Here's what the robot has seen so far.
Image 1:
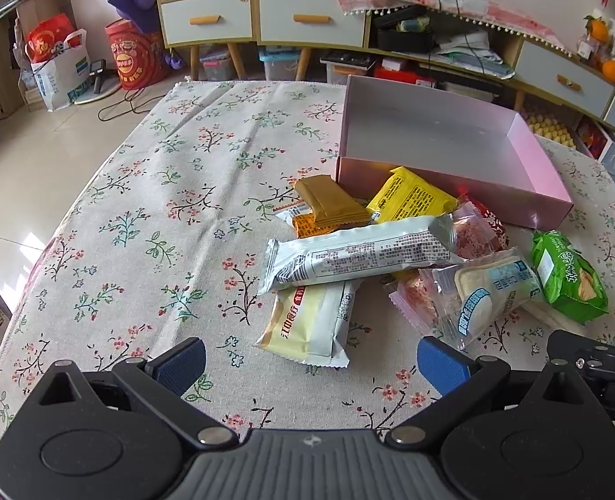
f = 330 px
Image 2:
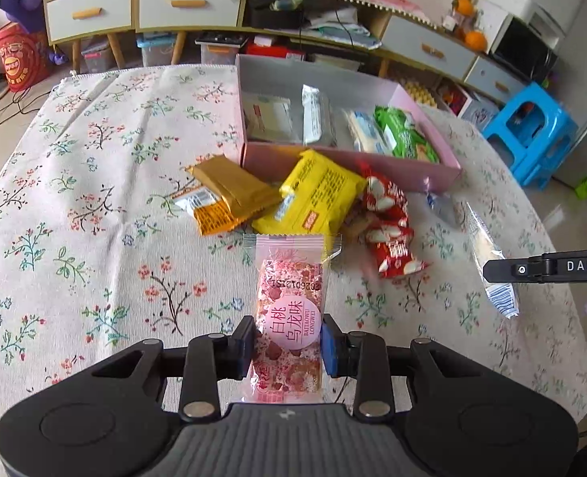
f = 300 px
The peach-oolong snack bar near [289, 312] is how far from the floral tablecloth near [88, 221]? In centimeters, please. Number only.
19
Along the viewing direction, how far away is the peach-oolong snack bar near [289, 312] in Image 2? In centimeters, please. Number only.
14
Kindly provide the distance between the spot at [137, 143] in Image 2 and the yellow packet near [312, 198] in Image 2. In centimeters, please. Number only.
19
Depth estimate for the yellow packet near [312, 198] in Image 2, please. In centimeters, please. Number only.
22
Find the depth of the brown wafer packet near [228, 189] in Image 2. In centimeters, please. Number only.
22
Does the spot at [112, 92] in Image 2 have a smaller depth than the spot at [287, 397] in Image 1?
No.
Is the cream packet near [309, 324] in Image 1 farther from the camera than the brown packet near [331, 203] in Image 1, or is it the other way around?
brown packet
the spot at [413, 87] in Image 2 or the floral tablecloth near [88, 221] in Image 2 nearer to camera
floral tablecloth near [88, 221] in Image 2
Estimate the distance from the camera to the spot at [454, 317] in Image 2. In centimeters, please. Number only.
24
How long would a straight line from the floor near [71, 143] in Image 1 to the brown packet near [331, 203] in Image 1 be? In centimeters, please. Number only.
129
